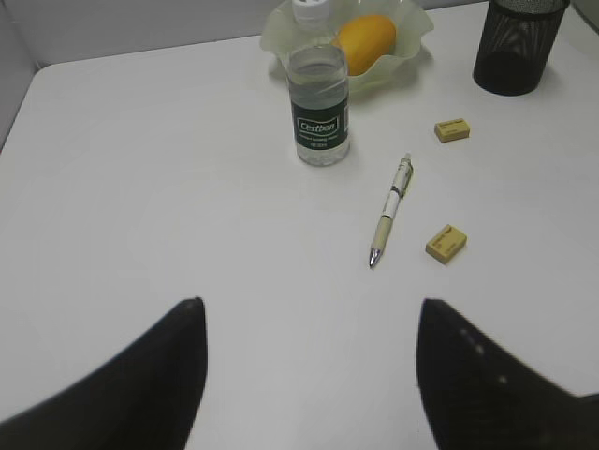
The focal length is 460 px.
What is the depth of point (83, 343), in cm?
36.6
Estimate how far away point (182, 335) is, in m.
0.100
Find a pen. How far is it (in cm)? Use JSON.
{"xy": [404, 171], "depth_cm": 46.3}
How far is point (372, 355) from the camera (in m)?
0.343
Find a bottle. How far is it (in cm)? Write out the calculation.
Location: (316, 66)
Edges: (289, 85), (347, 77)
Span in pixels = √((347 − 289)² + (85 − 77)²) = 59 px
Actual span ≈ 5.5 cm
Distance from the camera = focal length × actual span ÷ span in pixels = 460 × 5.5 ÷ 59 = 42.9 cm
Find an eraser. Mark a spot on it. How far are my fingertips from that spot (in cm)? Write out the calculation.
Where the fingertips would meet: pixel (310, 333), depth ≈ 12.0 cm
Eraser: pixel (447, 243), depth ≈ 39.2 cm
Ahead = object depth − fingertip depth = 39.2 − 12.0 = 27.2 cm
Right of the fingertips ≈ 12.2 cm
Down from the fingertips ≈ -0.4 cm
Distance = √(ahead² + right² + down²) = √(27.2² + 12.2² + (-0.4)²) = 29.8 cm
